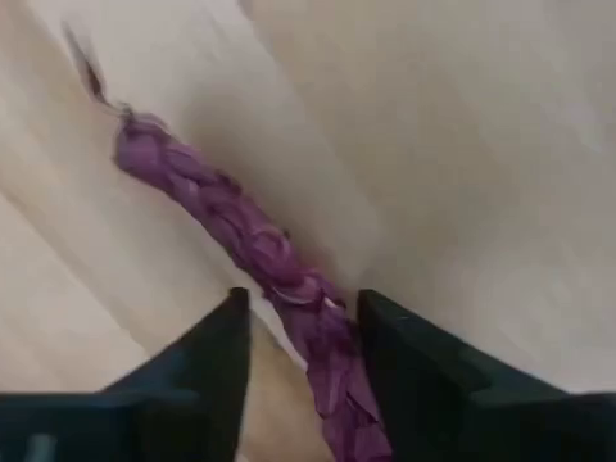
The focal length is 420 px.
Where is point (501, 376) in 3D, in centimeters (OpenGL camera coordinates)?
(2.9, -2.2, -6.5)

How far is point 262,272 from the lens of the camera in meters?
0.102

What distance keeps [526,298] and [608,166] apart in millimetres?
34

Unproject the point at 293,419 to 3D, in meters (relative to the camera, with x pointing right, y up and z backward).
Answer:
(-0.005, -0.063, -0.138)

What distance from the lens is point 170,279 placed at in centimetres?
11.8

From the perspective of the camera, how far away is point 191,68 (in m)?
0.090

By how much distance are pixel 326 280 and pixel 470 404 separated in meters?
0.053

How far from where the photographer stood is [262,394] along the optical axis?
135 millimetres

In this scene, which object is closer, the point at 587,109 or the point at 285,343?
the point at 587,109

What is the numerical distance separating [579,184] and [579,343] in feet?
0.136

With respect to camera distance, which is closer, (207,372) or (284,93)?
(207,372)

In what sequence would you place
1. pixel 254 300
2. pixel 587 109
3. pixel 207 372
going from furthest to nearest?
1. pixel 254 300
2. pixel 587 109
3. pixel 207 372

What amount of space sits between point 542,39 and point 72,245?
4.96 inches

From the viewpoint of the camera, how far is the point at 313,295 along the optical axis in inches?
4.09

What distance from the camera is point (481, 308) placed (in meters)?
0.106

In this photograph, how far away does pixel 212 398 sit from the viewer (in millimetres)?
61

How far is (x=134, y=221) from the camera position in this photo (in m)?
0.111

